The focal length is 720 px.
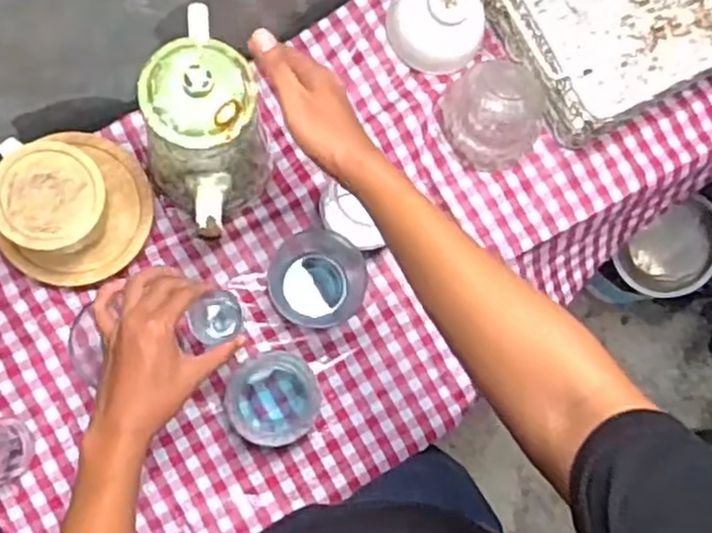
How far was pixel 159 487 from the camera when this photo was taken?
727 mm

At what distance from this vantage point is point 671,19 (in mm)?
853

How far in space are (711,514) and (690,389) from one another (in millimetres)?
1464

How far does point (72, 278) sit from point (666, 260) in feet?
3.873

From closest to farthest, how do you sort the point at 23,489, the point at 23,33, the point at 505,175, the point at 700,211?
the point at 23,33, the point at 23,489, the point at 505,175, the point at 700,211

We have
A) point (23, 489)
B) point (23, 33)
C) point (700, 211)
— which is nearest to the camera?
point (23, 33)

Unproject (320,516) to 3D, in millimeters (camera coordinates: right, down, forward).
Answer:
(-31, 221, 631)

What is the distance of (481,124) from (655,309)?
1050 mm

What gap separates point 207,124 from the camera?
0.590 metres

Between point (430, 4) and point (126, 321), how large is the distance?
17.99 inches

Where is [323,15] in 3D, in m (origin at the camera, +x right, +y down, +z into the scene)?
(-0.037, -0.288, 0.820)

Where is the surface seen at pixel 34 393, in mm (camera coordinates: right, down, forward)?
(-326, 129, 726)

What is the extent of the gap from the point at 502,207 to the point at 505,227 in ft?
0.077

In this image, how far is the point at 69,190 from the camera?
66.0cm

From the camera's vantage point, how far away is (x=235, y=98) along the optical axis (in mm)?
597

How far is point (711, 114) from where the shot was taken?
2.764 feet

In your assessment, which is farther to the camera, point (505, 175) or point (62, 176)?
point (505, 175)

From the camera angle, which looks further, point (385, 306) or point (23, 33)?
point (385, 306)

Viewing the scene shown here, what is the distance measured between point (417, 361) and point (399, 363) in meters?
0.019

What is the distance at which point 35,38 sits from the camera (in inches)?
24.66

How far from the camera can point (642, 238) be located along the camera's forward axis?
58.01 inches

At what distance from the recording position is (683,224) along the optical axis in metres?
1.429

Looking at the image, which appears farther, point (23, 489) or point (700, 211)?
point (700, 211)
